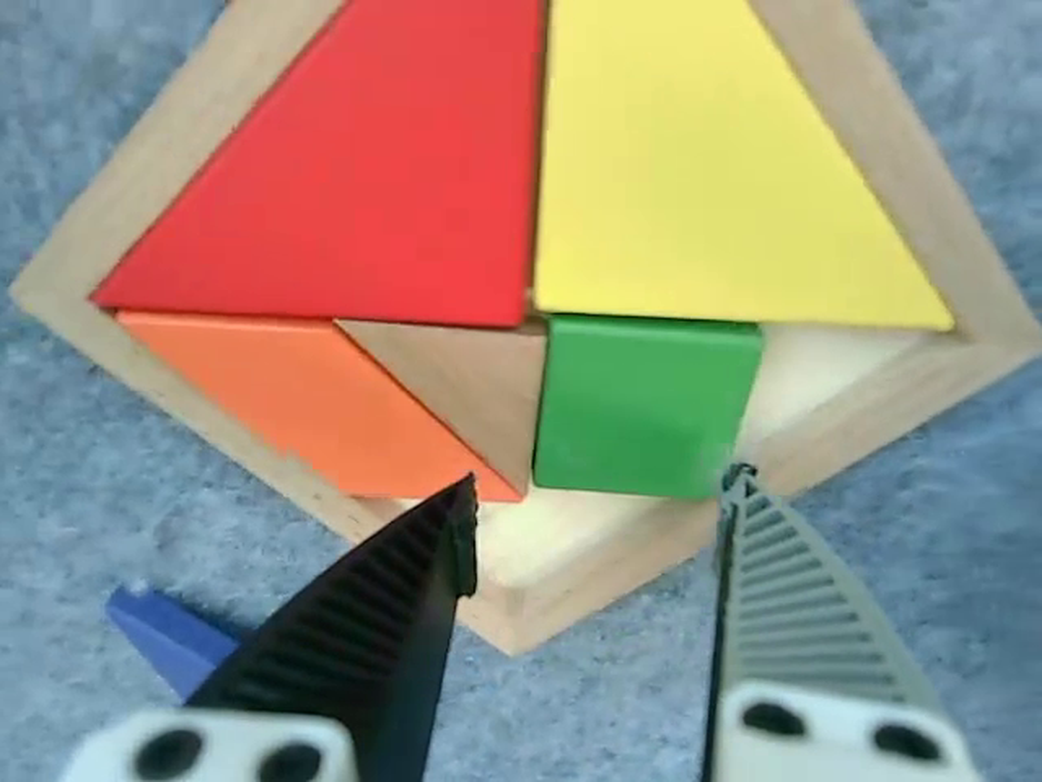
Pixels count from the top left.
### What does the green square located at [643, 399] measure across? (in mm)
35mm

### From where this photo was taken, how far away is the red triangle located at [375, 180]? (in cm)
I'd estimate 10.6cm.

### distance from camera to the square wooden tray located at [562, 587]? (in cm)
I'd say 15.7cm.

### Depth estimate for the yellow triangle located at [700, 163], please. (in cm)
Around 10.6cm.

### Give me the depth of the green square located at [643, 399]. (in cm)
The green square located at [643, 399] sits about 12.5cm away.

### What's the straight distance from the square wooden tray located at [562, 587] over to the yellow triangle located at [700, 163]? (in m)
Looks like 0.092m.

